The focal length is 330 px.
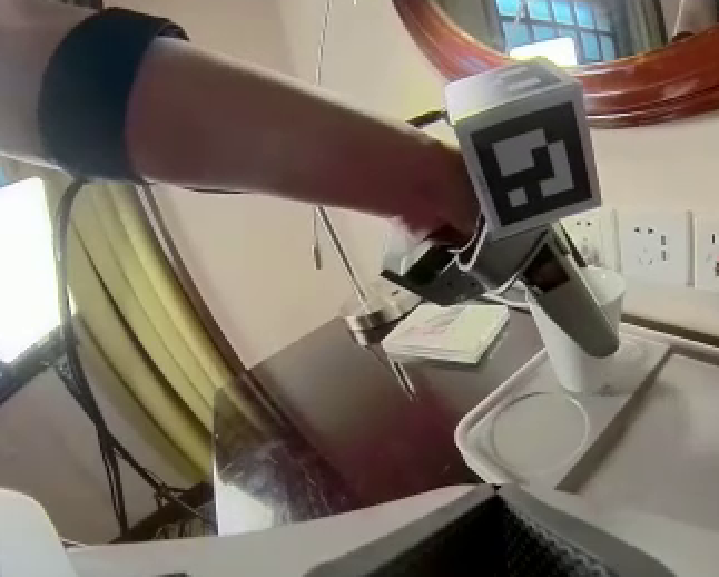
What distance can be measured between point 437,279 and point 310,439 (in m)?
0.310

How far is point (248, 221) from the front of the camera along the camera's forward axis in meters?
1.226

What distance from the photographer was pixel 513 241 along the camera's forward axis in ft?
0.549

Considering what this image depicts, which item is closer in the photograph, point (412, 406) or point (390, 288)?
point (412, 406)

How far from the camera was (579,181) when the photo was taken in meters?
0.137

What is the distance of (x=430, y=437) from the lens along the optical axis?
332 mm

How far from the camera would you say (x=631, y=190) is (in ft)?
0.931

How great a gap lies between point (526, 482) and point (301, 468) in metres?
0.269

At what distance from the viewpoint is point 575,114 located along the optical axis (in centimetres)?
12.3

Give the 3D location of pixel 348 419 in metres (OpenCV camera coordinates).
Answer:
(-0.021, 0.167, 0.431)

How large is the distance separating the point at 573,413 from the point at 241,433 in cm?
48.0

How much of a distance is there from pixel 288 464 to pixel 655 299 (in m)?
0.503

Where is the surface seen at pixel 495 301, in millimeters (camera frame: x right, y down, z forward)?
(217, 21, 515)

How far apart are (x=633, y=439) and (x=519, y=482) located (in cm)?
10.0

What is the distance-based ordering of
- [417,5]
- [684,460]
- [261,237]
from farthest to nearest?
[261,237] → [417,5] → [684,460]

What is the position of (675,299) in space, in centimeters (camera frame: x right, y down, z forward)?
(35.6, 0.8, 27.0)

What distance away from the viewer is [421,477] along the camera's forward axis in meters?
0.291

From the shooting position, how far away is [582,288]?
170mm

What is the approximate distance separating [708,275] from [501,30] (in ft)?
1.309

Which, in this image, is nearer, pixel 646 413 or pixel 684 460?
pixel 684 460

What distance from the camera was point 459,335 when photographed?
0.455 metres

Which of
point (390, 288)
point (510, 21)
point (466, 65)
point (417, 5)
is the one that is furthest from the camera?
point (390, 288)

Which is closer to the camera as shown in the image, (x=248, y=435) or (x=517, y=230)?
(x=517, y=230)
